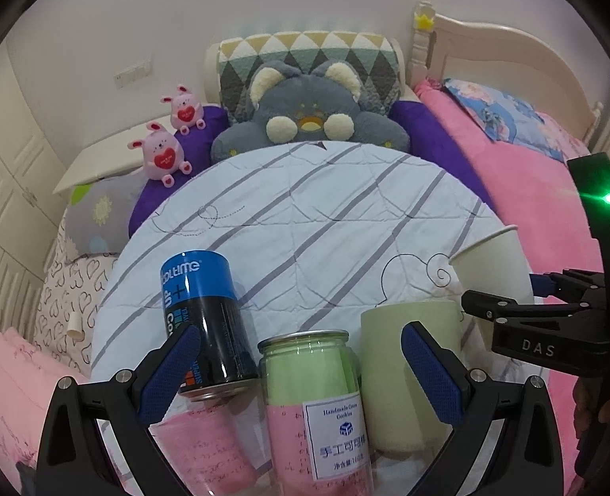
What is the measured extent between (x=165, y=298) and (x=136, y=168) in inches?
35.85

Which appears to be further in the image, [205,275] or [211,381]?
[205,275]

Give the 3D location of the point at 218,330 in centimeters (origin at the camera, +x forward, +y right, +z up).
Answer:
(15.2, -5.8, -5.6)

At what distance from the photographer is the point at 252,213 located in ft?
0.89

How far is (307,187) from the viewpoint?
0.29 metres

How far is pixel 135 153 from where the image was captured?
0.80 m

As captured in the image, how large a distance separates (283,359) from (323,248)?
130 millimetres

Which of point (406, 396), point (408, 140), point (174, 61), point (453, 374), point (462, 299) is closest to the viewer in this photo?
point (453, 374)

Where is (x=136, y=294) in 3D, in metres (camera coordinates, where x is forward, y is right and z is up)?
(0.219, -0.184, -0.051)

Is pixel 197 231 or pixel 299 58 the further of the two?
pixel 299 58

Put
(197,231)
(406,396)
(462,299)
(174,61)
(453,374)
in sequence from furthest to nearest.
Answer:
(174,61) → (197,231) → (462,299) → (406,396) → (453,374)

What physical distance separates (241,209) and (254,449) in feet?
0.81

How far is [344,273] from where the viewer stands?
0.749 ft

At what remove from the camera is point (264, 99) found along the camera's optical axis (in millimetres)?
661

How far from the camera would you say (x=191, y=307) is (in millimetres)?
154

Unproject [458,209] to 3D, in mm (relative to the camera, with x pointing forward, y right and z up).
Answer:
(265, 196, 50)

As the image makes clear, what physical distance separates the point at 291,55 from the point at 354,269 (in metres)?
0.80

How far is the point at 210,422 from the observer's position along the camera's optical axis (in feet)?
0.39

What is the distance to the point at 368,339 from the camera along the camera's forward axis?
0.15 meters

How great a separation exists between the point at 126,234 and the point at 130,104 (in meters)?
0.74

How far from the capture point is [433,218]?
0.26 metres

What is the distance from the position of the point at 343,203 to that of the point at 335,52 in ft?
2.40
